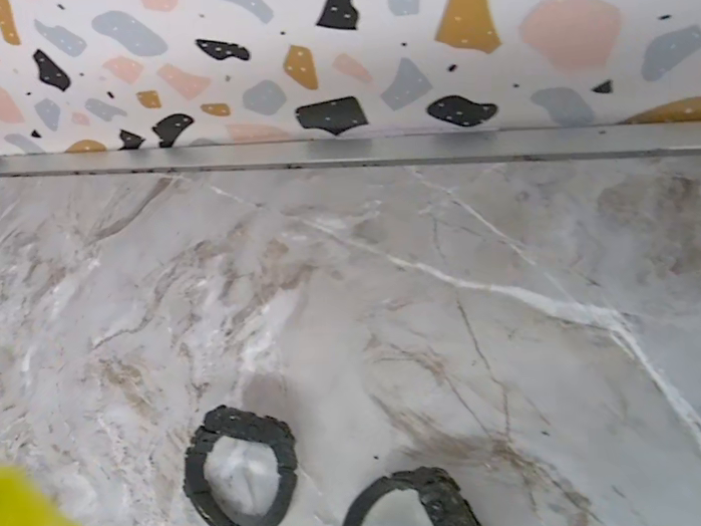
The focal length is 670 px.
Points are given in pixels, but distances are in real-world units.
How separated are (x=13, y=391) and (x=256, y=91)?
311mm

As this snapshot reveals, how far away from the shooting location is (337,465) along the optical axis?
437 mm

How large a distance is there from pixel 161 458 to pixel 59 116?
35.1 centimetres

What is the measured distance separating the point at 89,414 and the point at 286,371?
162 millimetres

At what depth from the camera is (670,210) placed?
1.607 feet

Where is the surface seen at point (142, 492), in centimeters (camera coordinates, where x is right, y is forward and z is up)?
(-14.8, 45.0, -15.3)

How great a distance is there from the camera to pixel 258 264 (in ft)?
1.75

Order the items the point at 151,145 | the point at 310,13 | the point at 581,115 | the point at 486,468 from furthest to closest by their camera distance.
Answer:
the point at 151,145 > the point at 581,115 > the point at 310,13 > the point at 486,468

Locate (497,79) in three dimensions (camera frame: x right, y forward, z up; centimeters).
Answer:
(9.5, 54.3, 11.5)

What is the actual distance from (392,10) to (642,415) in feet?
0.94

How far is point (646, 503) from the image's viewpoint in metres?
0.40

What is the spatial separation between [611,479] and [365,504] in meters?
0.13

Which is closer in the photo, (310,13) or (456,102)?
(310,13)

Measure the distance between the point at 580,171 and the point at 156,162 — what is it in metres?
0.34

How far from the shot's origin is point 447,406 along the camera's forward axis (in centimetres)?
44.6

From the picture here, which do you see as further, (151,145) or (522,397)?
(151,145)

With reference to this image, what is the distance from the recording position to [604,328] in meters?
0.46

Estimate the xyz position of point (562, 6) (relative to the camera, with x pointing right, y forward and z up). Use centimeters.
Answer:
(12.1, 49.3, 14.2)

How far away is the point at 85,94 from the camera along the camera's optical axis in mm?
612

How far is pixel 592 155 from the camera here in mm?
534

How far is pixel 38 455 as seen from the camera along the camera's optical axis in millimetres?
482

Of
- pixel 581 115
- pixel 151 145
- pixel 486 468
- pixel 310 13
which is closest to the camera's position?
pixel 486 468
